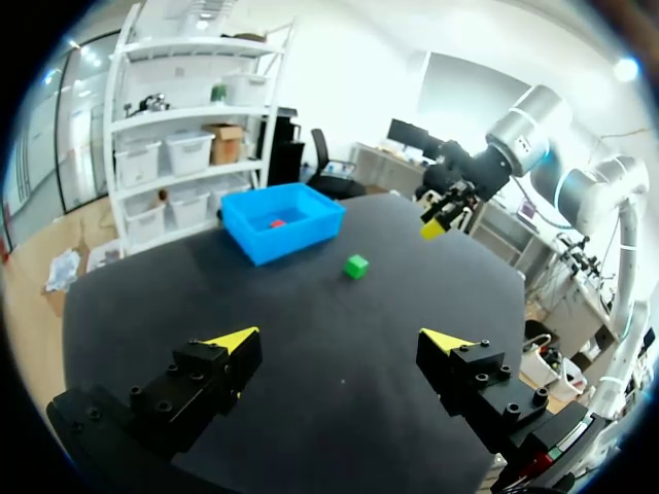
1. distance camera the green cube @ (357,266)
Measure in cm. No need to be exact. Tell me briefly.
That's 40 centimetres.
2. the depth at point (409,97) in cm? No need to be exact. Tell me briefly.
279 centimetres or so.
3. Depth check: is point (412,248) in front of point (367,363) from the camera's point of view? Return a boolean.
False
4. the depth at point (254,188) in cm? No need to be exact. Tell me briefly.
It's roughly 164 centimetres from the lens.
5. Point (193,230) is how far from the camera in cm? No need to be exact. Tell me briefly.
Its depth is about 127 centimetres.
